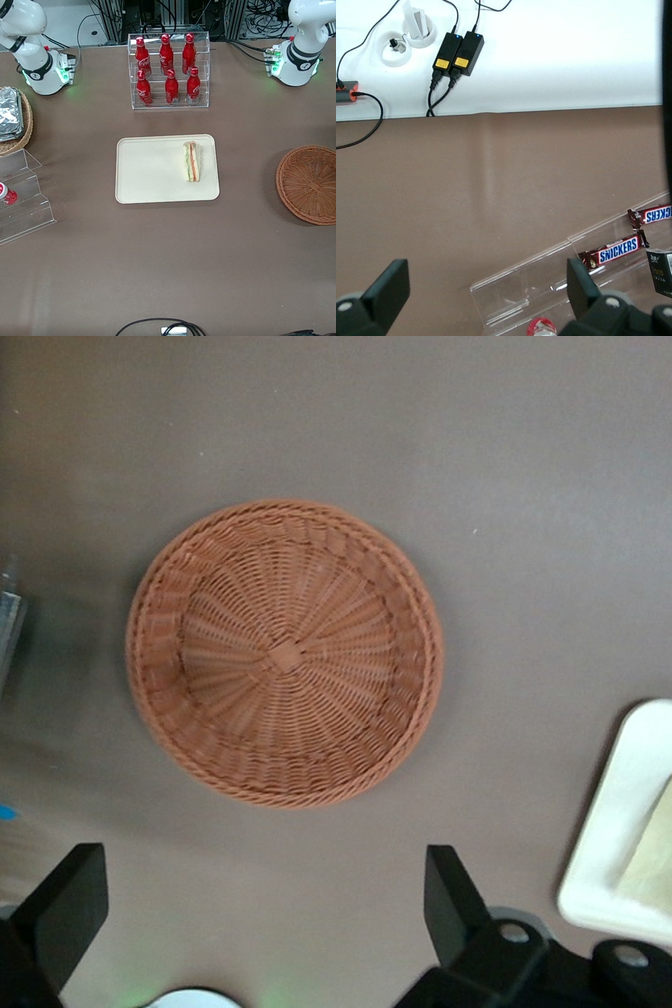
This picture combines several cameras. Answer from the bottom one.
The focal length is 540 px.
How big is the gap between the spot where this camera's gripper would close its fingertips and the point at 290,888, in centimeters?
50.4

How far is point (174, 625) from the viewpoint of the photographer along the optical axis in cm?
53.1

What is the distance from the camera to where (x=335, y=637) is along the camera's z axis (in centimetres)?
53.0

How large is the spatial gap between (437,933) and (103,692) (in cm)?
52.1

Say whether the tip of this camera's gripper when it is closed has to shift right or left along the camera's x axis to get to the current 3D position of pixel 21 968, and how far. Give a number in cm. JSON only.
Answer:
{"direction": "left", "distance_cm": 3.5}

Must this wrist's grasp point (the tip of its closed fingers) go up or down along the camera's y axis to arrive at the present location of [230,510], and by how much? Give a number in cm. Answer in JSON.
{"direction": "up", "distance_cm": 19.5}

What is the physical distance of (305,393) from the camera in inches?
19.41

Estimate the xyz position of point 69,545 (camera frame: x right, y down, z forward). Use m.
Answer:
(-0.269, -0.128, 0.535)

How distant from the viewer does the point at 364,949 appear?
0.642 meters

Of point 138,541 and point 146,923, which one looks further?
point 146,923

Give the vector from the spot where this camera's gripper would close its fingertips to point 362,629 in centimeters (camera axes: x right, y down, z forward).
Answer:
(4.4, -9.6, 36.6)

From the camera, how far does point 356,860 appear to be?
0.611m

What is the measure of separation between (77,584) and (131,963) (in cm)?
47.2

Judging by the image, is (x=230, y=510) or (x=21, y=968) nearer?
(x=21, y=968)

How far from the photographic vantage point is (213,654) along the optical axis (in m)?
0.543

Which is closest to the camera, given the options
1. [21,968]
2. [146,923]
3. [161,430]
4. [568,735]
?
[21,968]

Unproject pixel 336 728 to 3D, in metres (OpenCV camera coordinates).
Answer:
(0.000, 0.058, 0.557)

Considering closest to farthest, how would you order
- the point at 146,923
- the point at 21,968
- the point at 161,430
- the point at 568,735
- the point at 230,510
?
the point at 21,968
the point at 230,510
the point at 161,430
the point at 568,735
the point at 146,923

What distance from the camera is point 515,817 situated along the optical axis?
23.22 inches

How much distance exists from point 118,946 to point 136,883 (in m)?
0.097

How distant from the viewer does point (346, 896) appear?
24.58 inches

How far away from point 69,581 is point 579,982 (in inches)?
22.34

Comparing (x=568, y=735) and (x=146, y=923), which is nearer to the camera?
(x=568, y=735)

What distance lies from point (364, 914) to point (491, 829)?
178mm

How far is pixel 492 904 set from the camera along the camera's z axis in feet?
2.029

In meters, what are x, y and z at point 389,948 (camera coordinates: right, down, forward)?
(0.063, 0.328, 0.639)

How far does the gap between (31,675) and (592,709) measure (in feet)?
1.934
